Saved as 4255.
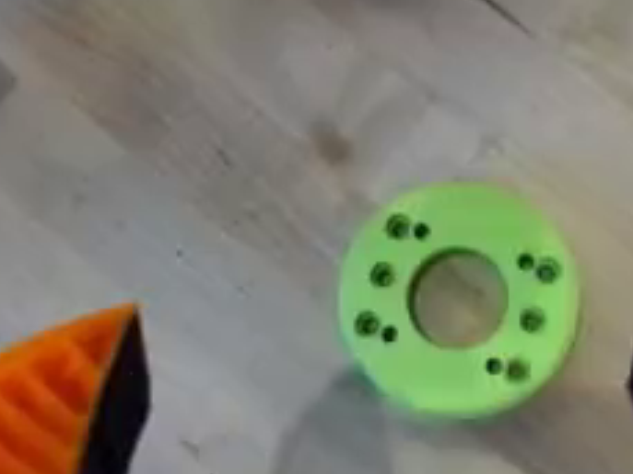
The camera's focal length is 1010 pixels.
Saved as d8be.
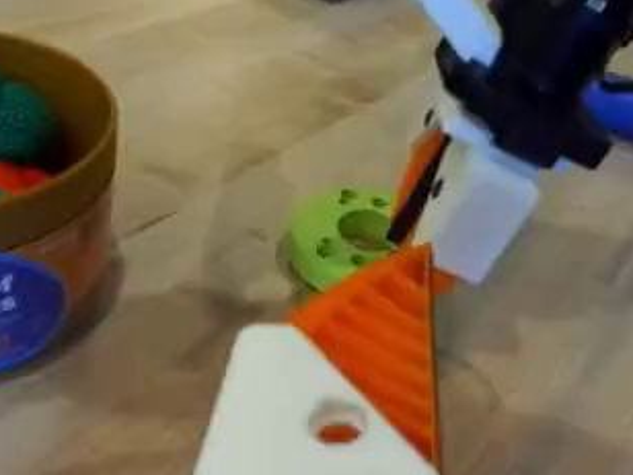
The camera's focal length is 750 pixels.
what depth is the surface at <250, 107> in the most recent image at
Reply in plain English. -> The distance from the camera to the surface at <250, 107> in the most recent image is 21.6 inches.
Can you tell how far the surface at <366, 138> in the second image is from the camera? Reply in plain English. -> Judging by eye, the surface at <366, 138> in the second image is 21.2 inches from the camera.
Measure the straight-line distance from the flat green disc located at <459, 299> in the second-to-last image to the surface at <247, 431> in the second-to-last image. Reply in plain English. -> A straight line from the flat green disc located at <459, 299> in the second-to-last image to the surface at <247, 431> in the second-to-last image would be 3.9 inches long.
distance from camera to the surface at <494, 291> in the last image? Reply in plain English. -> The depth of the surface at <494, 291> in the last image is 16.8 inches.
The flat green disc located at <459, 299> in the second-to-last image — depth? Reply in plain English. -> The flat green disc located at <459, 299> in the second-to-last image lies at roughly 15.2 inches from the camera.
